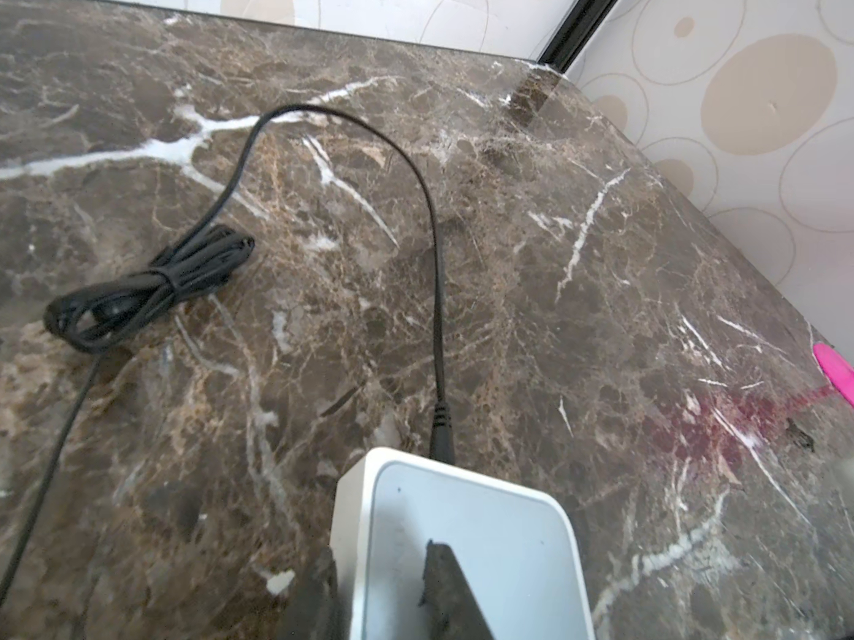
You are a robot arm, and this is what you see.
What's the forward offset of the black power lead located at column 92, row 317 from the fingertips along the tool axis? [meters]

Approx. 0.040 meters

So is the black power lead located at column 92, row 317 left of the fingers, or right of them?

Left

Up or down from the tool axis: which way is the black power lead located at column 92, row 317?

Up

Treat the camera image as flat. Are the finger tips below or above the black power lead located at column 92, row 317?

Below

